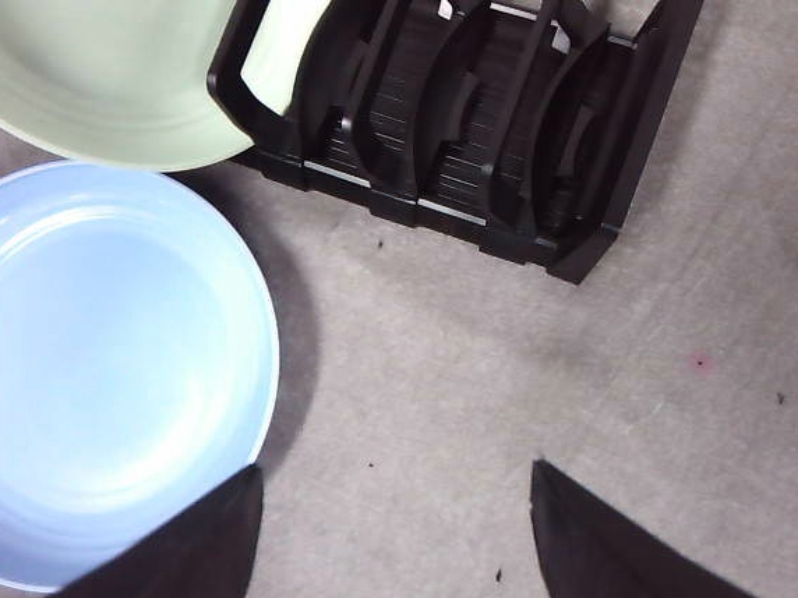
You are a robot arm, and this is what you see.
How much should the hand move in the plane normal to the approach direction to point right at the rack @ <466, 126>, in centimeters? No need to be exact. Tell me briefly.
The gripper should go 3 centimeters right and 6 centimeters up.
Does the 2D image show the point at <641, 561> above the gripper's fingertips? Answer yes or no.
No.
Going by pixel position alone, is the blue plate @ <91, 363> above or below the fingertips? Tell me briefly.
The blue plate @ <91, 363> appears above the fingertips in the frame.
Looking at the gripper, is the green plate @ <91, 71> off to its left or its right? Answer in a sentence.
The side of the gripper that the green plate @ <91, 71> is on is the left.
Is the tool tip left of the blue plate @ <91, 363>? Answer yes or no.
No.
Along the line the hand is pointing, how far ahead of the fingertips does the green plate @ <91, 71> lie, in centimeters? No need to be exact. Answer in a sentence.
Along where the gripper points, the separation between its tips and the green plate @ <91, 71> is 19 centimeters.
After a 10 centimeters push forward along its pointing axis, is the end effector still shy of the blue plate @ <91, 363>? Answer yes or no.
Yes.
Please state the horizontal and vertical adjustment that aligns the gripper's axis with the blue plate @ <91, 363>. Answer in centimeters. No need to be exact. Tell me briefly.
Go 15 centimeters left and 5 centimeters down.
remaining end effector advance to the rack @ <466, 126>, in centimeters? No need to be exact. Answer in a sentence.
Depth-wise, along the approach, the rack @ <466, 126> lies in front of the fingers by 22 centimeters.
